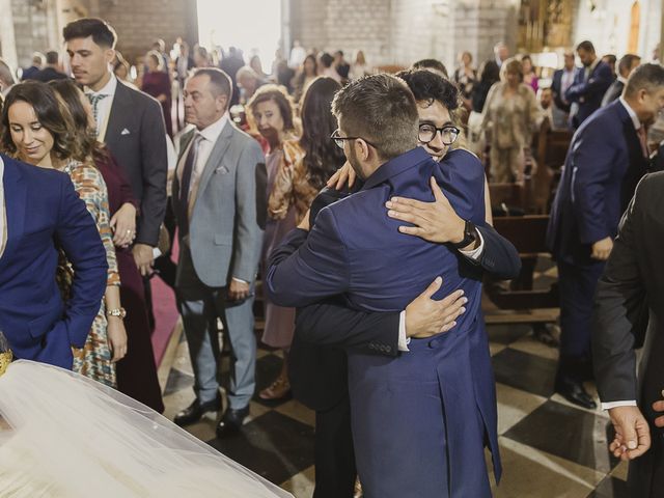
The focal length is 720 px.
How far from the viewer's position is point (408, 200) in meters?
1.59

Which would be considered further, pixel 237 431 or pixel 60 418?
pixel 237 431

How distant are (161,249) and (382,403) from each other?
220cm

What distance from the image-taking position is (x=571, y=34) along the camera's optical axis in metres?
15.7

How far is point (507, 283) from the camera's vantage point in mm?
4961

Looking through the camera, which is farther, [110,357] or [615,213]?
[615,213]

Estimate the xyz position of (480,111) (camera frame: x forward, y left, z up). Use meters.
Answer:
(8.84, -1.84, 1.70)

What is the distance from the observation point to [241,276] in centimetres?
304

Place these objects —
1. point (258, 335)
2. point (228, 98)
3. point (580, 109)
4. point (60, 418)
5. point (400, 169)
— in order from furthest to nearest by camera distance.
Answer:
point (580, 109) > point (258, 335) > point (228, 98) > point (400, 169) > point (60, 418)

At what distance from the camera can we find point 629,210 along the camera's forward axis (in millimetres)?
1689

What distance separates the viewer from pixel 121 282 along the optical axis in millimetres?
2822

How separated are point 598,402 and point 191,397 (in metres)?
1.98

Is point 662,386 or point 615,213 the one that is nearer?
point 662,386

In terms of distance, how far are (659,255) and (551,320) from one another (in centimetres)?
255

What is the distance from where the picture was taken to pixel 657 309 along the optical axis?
5.43 feet

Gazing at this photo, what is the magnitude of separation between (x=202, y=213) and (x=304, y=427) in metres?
1.06

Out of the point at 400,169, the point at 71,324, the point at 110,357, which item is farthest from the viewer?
the point at 110,357

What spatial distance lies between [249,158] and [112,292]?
859mm

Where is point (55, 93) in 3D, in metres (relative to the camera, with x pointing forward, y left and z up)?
(2.43, 0.94, 0.53)

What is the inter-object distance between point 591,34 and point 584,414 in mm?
13894

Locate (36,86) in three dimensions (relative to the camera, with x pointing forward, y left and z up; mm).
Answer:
(2363, 975, 536)

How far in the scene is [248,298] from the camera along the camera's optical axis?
3.19 meters

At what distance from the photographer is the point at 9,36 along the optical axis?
11859mm
